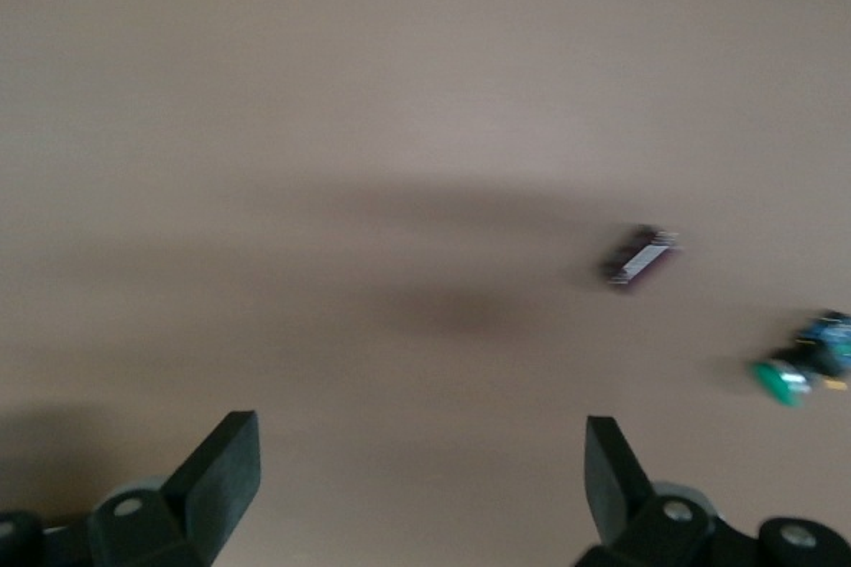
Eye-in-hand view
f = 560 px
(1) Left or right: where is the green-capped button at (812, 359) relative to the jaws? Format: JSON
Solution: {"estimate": "right"}
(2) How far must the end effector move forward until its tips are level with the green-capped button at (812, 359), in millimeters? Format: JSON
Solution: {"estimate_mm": 236}
